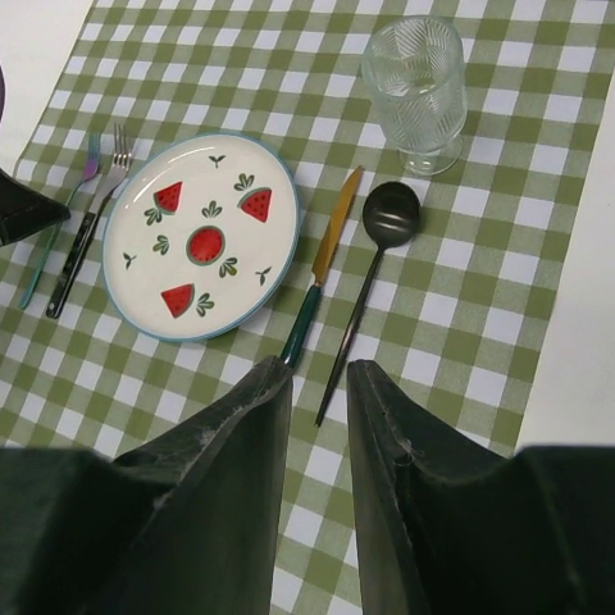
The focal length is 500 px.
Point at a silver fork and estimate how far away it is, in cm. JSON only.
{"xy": [122, 146], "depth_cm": 54.5}
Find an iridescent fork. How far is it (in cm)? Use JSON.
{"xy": [94, 140], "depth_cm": 56.1}
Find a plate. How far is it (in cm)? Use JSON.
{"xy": [203, 227], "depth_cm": 47.7}
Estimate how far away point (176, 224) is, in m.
0.487
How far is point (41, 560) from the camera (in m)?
0.029
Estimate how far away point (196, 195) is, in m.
0.489
